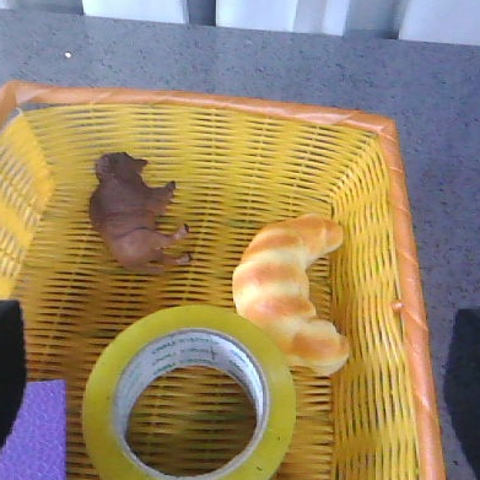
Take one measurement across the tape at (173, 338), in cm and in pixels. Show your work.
True span ≈ 11.1 cm
Opposite edges: (84, 407), (295, 407)
Apparent span = 295 − 84 = 211 px
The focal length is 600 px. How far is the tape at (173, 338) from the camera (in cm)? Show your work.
Distance from the camera = focal length × true span / apparent span = 600 × 11.1 / 211 = 31.6 cm
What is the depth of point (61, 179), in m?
0.450
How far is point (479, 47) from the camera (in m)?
0.602
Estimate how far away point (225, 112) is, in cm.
44.1
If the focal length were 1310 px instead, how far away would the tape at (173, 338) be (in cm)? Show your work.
Distance from the camera = focal length × true span / apparent span = 1310 × 11.1 / 211 = 68.9 cm
